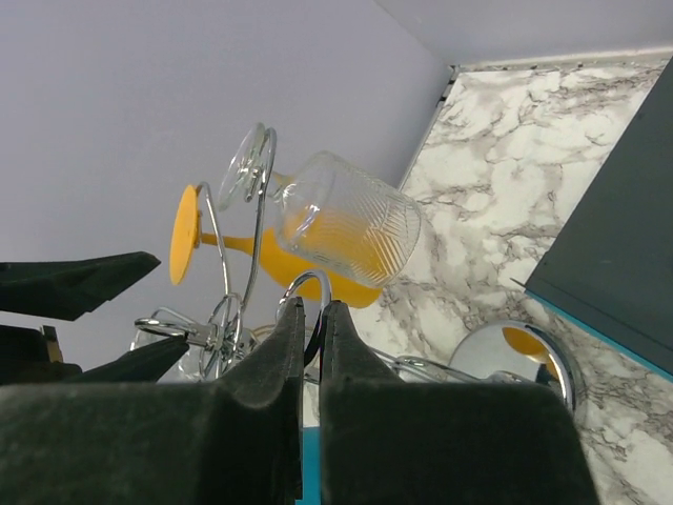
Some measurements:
(1) Pick the farther one: point column 200, row 107 or point column 614, row 412.
Solution: Of point column 200, row 107 and point column 614, row 412, the one with the larger depth is point column 200, row 107.
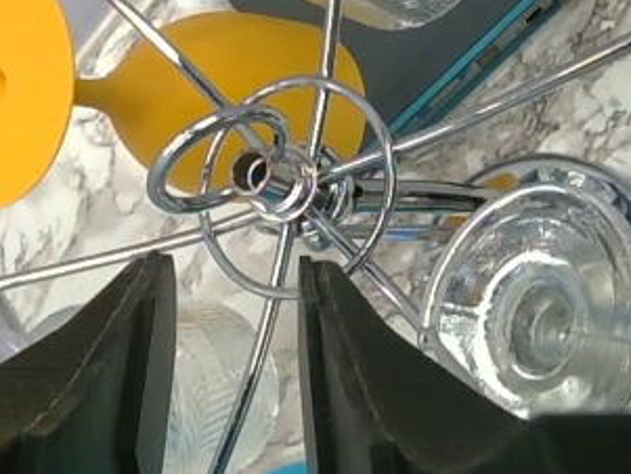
(2) Pick the farther one: point column 470, row 147 or point column 598, row 288.
Solution: Of point column 470, row 147 and point column 598, row 288, the one with the larger depth is point column 470, row 147.
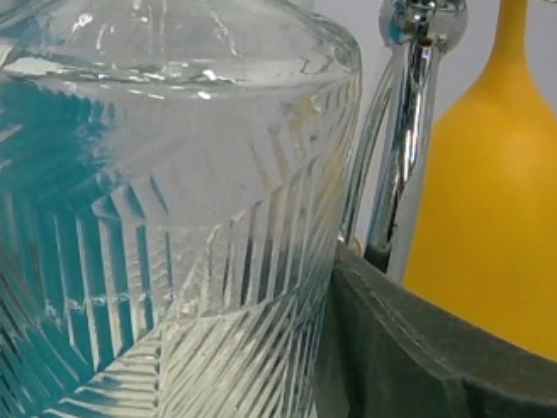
(3) Pick the farther one: point column 264, row 413 or point column 252, row 118.
Solution: Of point column 264, row 413 and point column 252, row 118, the one with the larger depth is point column 264, row 413.
